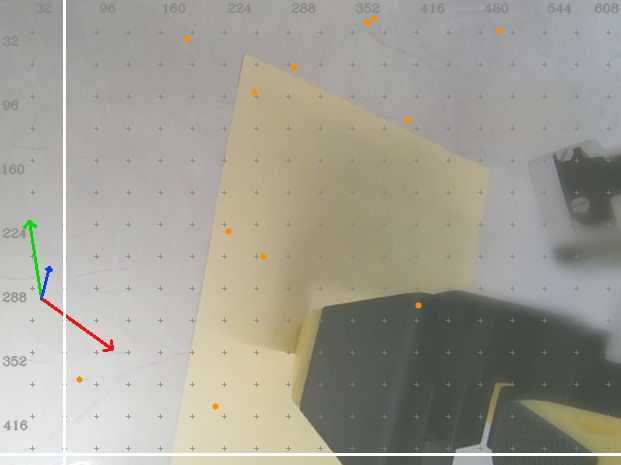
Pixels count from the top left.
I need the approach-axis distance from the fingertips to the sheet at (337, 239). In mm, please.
Approx. 134 mm.

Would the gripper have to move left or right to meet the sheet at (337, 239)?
Right.

